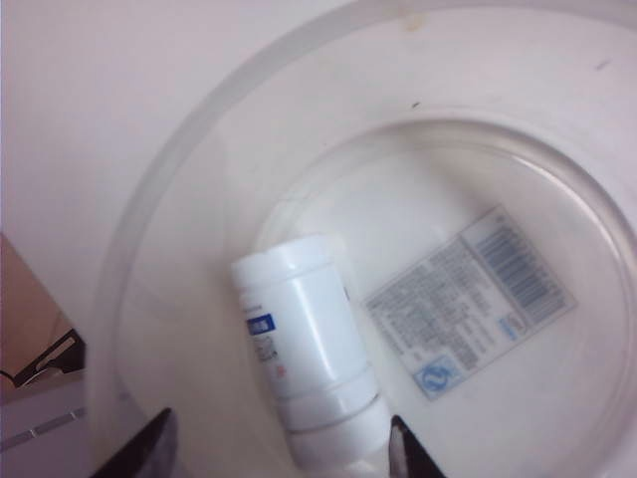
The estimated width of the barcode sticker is 4.0 centimetres.
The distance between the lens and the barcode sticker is 15.4 centimetres.
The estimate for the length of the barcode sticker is 5.8 centimetres.
